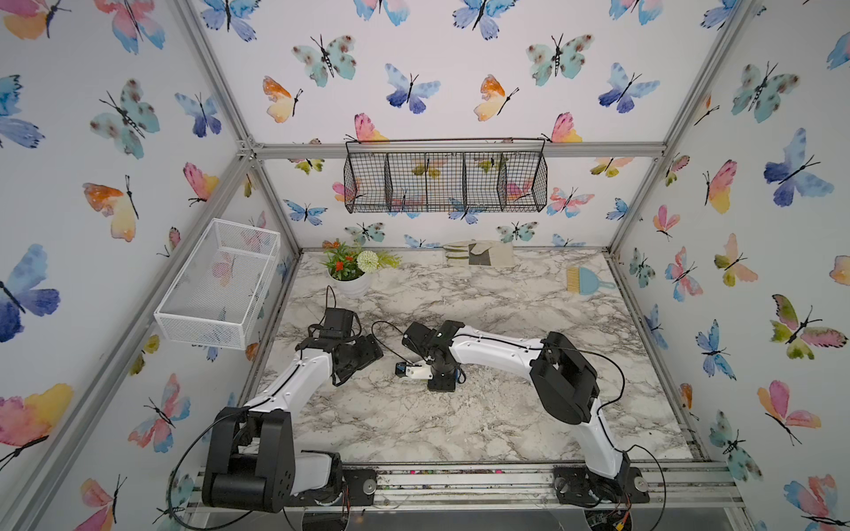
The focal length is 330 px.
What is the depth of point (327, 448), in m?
0.815
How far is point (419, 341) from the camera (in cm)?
73.1
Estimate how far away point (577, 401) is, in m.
0.525
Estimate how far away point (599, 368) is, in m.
0.943
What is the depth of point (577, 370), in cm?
54.5
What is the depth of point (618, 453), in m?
0.630
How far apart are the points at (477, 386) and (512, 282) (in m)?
0.396
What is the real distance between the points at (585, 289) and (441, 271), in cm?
48.6
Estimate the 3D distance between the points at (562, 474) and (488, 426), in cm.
19.1
